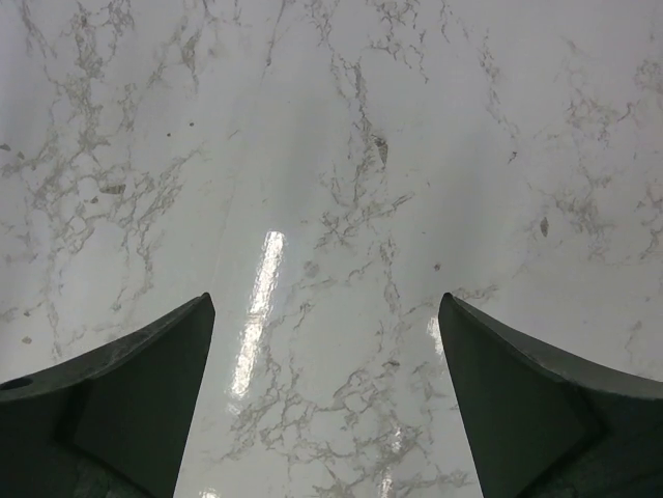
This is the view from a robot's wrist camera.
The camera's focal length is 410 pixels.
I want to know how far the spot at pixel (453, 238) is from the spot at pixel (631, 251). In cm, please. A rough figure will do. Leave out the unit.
12
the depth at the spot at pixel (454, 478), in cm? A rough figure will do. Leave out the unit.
30
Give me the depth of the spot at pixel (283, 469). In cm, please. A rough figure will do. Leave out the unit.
33
